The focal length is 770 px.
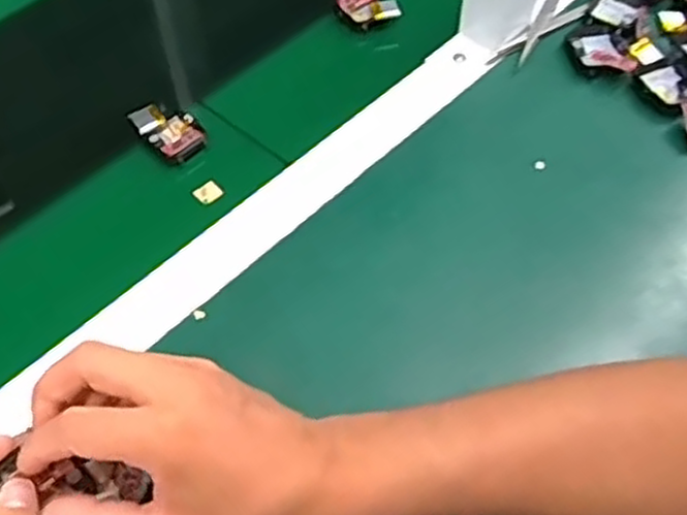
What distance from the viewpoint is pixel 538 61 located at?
57.1 centimetres

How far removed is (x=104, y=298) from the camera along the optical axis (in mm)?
492

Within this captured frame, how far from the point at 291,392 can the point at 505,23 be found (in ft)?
1.037

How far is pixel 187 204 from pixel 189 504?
0.812 ft

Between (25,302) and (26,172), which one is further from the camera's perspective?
(26,172)

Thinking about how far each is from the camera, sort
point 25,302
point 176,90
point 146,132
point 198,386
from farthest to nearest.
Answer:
point 176,90 → point 146,132 → point 25,302 → point 198,386

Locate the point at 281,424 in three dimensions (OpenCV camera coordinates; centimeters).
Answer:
(-2.8, 7.4, 34.0)

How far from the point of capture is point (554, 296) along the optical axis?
0.476m

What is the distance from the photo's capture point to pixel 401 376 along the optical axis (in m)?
0.451

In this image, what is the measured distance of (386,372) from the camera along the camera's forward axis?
17.83 inches

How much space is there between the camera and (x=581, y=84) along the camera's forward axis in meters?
0.561

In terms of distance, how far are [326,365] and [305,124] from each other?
1.141 feet

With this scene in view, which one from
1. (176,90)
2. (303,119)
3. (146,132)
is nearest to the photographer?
(146,132)

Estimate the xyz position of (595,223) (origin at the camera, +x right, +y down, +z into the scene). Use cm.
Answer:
(15.8, -2.1, 49.9)

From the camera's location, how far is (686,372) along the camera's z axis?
367mm

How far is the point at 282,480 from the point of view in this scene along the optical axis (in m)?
0.327

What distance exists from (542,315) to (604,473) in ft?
0.490

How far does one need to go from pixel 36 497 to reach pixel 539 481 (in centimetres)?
21.9

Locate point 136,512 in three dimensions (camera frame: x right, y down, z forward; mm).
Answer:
(-89, 110, 325)

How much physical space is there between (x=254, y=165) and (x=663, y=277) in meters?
0.269

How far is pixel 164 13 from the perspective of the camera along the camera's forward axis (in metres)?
0.901

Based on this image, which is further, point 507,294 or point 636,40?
point 636,40
